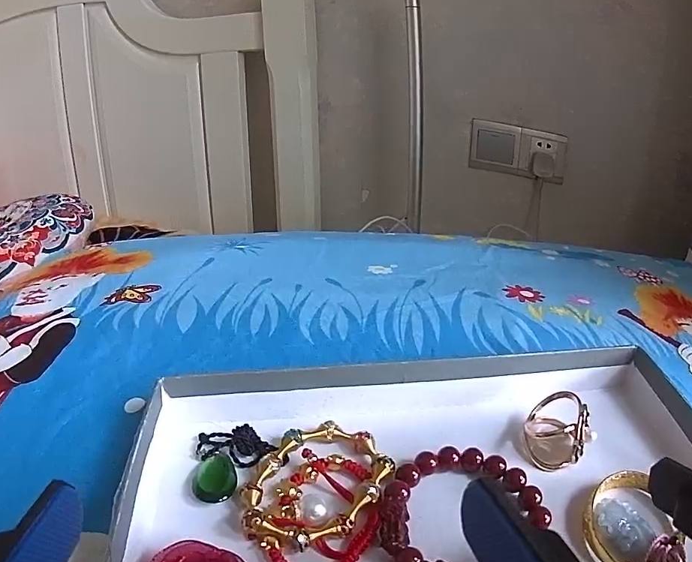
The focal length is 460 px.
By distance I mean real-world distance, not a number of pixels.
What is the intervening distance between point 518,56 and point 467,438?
27.74 inches

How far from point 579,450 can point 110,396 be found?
0.265m

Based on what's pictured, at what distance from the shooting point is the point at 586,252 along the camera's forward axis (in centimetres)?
50.2

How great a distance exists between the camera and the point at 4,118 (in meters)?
0.823

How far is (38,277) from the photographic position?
38.1cm

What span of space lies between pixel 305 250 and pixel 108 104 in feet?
2.099

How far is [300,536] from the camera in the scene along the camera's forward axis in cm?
16.3

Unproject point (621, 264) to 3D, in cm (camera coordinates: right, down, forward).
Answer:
(32.8, -3.2, 48.2)

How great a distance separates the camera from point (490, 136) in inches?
29.82

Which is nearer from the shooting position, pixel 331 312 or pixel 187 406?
pixel 187 406

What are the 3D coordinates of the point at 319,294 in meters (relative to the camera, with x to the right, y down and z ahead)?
(-0.021, 0.011, 0.367)

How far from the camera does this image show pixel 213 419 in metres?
0.219

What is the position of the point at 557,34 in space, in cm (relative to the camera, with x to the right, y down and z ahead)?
(37.5, -43.4, 65.9)

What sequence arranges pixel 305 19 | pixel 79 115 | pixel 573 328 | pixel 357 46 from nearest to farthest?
pixel 573 328, pixel 305 19, pixel 357 46, pixel 79 115

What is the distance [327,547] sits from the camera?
16.4cm

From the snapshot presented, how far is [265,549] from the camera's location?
161mm

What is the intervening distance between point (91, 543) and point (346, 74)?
2.542 feet

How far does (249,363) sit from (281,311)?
6.7cm

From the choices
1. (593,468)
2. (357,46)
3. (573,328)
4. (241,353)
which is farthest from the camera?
(357,46)

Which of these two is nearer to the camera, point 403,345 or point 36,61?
point 403,345

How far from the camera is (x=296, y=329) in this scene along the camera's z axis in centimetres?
32.2

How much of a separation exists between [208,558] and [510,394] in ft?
0.602
